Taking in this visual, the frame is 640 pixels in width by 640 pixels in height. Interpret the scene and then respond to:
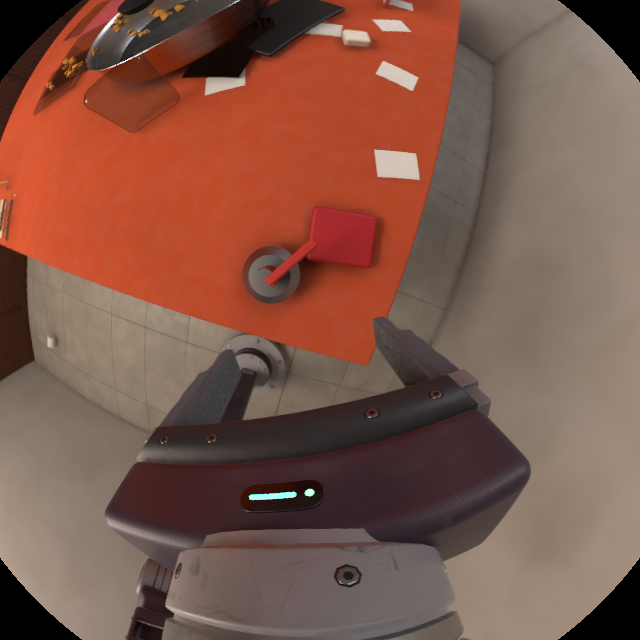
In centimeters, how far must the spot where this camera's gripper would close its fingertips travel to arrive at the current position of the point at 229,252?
31.5

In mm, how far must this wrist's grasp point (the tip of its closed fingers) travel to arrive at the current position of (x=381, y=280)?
310

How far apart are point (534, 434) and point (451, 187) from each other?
1.24m

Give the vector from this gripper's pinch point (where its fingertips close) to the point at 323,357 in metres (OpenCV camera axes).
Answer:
(0.031, 0.178, 1.086)

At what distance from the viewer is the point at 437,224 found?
1107mm

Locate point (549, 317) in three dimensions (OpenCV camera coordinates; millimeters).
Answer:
(807, -9, 571)

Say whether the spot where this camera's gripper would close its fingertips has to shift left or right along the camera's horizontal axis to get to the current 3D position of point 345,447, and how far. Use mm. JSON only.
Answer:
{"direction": "right", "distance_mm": 19}

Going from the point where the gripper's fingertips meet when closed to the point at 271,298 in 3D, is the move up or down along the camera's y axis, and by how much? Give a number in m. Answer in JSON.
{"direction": "up", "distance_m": 0.058}

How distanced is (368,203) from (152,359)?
1.45 meters

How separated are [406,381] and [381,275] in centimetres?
35.0

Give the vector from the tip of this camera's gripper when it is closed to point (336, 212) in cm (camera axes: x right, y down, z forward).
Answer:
(4.1, -20.9, 20.5)

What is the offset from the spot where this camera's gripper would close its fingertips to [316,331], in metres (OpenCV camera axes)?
(0.005, 0.000, 0.283)

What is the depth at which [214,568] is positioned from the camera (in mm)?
20

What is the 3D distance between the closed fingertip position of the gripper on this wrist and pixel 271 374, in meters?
1.10

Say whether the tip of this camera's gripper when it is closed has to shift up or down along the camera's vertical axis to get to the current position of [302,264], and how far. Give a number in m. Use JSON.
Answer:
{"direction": "up", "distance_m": 0.123}

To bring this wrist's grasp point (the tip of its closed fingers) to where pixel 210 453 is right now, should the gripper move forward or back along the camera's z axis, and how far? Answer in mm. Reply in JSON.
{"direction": "back", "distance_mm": 126}

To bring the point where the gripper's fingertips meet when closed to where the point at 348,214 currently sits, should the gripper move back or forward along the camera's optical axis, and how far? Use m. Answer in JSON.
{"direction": "forward", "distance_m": 0.207}

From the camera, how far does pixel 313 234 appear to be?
0.40 metres

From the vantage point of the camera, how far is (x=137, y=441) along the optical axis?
1231 millimetres

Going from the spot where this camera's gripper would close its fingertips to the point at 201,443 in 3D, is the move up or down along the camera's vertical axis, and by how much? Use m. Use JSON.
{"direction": "down", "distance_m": 0.017}
